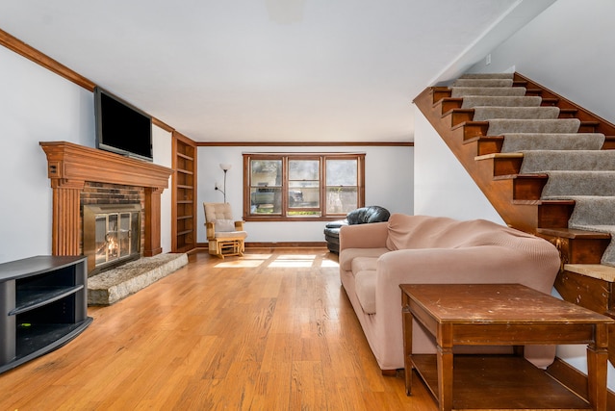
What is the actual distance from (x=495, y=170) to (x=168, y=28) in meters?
2.50

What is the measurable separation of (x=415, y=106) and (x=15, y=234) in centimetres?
425

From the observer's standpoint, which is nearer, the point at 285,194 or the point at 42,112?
the point at 42,112

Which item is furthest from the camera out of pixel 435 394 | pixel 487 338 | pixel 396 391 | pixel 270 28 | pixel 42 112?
pixel 42 112

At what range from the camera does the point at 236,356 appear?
6.57 ft

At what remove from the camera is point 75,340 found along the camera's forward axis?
226 cm

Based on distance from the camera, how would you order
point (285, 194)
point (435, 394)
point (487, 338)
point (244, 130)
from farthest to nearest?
point (285, 194), point (244, 130), point (435, 394), point (487, 338)

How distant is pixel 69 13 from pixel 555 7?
14.7 ft

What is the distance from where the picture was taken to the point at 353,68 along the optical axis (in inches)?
118

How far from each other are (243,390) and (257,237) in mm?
5115

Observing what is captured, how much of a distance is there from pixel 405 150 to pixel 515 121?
13.6ft

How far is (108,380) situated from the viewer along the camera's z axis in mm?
1741

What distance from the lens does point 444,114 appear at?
3160 millimetres

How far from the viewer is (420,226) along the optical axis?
291cm

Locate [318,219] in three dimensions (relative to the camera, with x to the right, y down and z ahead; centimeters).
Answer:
(22, 30, 672)

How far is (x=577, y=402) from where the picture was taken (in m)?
1.16

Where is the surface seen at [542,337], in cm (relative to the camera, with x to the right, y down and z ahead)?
(80, 45, 108)

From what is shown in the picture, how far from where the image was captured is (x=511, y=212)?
6.63ft

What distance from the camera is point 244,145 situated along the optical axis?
6.69 metres

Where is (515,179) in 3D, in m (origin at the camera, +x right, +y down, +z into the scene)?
(1.28, -0.16, 1.97)

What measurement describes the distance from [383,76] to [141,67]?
2.31m

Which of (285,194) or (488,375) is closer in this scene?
(488,375)

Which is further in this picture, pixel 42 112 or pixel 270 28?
pixel 42 112
